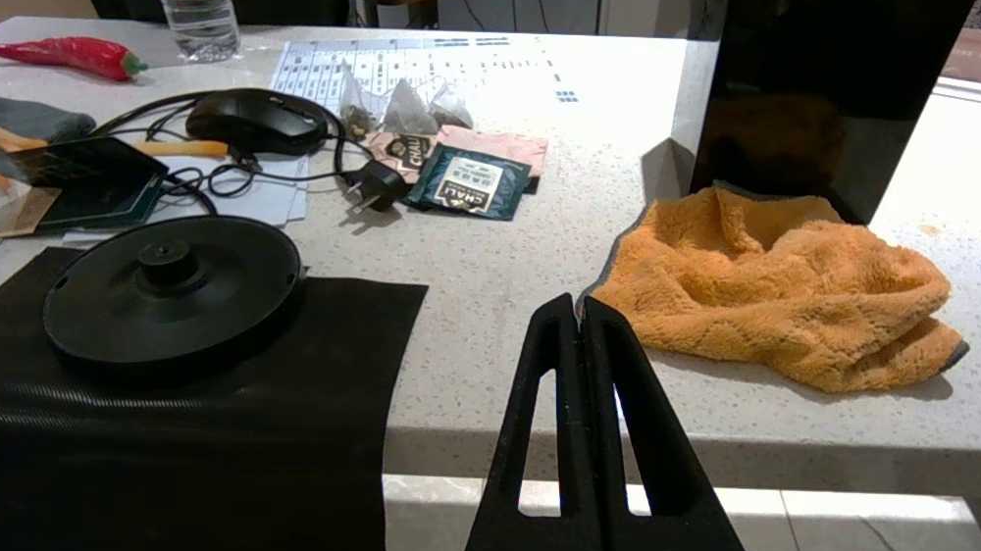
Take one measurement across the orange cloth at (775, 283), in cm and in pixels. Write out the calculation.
Real size ~ 18.8 cm
Endpoints: (618, 244), (954, 328)
Size in pixels = sqrt((954 - 618)**2 + (328 - 244)**2) = 346 px
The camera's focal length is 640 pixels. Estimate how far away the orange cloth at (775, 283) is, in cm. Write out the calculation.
Depth = focal length * real size / size in pixels = 640 * 18.8 / 346 = 34.8 cm
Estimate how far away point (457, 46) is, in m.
0.731
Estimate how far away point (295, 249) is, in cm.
38.1
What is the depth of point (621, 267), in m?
0.386
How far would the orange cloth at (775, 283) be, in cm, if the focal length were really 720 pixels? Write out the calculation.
Depth = focal length * real size / size in pixels = 720 * 18.8 / 346 = 39.1 cm
